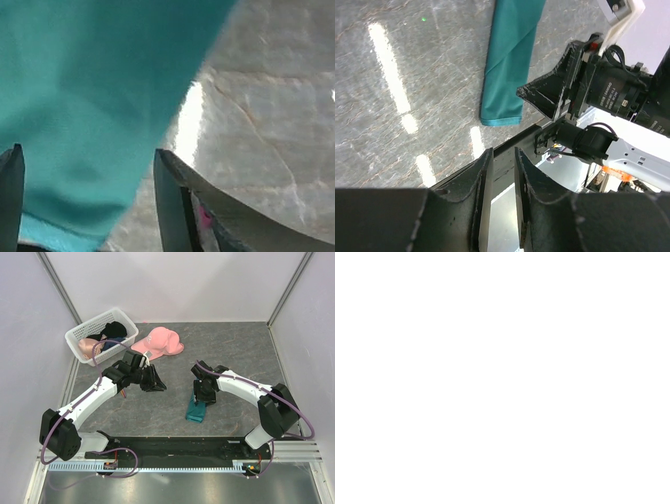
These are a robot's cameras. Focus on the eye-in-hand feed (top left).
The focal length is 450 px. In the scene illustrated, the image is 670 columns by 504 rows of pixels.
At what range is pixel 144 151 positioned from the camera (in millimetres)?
183

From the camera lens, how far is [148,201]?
0.234 meters

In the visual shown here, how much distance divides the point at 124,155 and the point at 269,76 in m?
0.064

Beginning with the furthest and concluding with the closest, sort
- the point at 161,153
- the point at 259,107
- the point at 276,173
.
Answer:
the point at 276,173 → the point at 259,107 → the point at 161,153

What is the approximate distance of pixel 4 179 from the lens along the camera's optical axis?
11.4 cm

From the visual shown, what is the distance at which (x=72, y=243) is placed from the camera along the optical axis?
19.7cm

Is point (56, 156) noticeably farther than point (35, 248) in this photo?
No

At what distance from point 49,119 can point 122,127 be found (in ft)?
0.094

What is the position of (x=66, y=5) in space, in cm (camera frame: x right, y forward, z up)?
(-3.3, 14.4, 4.0)

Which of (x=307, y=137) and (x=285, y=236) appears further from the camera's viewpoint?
(x=307, y=137)

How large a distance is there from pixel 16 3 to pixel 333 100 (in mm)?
126

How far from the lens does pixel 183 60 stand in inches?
6.39

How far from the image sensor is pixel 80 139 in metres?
0.176

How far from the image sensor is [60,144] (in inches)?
6.96

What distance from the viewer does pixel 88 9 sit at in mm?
145

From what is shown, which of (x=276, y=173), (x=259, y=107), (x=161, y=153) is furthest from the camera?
(x=276, y=173)

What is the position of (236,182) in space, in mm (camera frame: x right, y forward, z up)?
(32, 223, -27)

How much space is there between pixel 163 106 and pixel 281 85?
46 mm

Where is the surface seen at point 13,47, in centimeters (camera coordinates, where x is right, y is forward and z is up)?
(-5.6, 15.6, 2.9)

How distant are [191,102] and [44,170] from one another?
0.220 ft

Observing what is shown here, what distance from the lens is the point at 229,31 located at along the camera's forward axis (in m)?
0.163

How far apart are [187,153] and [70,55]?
0.256 feet

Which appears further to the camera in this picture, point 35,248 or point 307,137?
point 35,248
